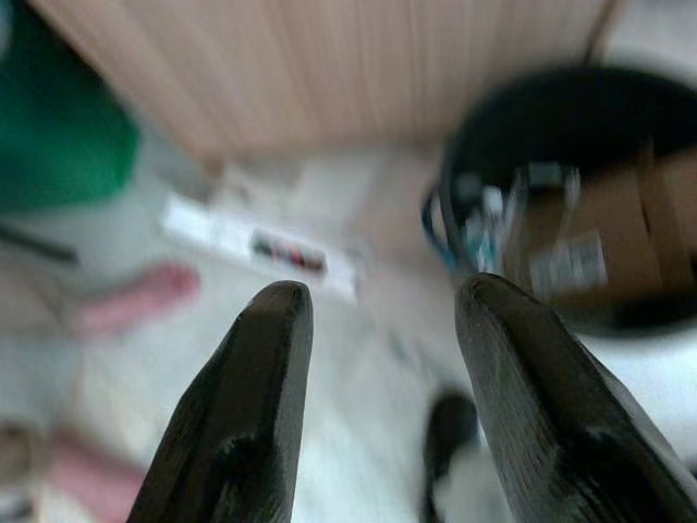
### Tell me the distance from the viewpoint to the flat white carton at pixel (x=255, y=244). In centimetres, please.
The depth is 70.7 cm.

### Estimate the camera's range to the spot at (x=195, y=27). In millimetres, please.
452 mm from the camera.

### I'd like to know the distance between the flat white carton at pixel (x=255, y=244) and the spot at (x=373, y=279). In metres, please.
Around 0.197 m, point to point.

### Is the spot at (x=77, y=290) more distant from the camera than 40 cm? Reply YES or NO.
YES

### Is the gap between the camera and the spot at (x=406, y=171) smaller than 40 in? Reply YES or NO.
YES

